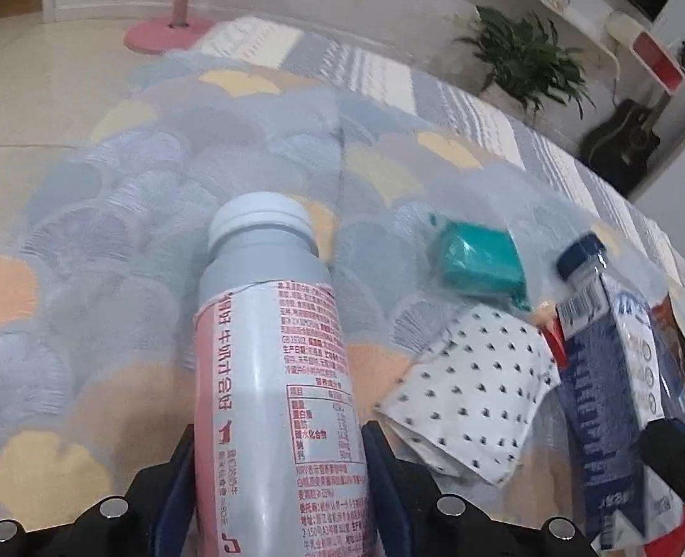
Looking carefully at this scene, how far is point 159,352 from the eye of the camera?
0.12 metres

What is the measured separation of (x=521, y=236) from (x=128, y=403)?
25.5 centimetres

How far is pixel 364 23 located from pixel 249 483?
1.61 meters

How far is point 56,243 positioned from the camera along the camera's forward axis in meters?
0.13

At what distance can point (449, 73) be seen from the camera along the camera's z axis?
1440 millimetres

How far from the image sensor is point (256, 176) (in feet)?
0.63

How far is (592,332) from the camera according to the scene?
0.555 ft

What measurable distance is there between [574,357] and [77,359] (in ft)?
0.76

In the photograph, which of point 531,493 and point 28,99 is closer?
point 531,493

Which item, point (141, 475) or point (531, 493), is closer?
point (141, 475)

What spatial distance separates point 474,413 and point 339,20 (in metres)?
1.56

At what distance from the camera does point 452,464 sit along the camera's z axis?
0.13 m

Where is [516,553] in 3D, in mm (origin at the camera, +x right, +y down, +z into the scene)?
(40, 55, 60)

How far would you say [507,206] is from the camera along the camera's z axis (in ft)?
0.88

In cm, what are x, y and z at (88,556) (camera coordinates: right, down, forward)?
(-4.5, 5.0, 4.6)

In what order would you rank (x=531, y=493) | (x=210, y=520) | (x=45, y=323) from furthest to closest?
(x=531, y=493) → (x=45, y=323) → (x=210, y=520)

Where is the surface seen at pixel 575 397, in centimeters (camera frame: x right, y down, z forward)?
(12.8, 5.7, 17.4)

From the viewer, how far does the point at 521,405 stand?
0.485 feet

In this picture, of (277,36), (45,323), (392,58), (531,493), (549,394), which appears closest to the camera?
(45,323)

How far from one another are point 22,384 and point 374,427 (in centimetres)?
12.3

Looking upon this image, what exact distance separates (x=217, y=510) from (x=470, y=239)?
6.52 inches

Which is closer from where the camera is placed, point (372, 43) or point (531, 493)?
point (531, 493)

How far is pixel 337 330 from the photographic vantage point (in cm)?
11.5
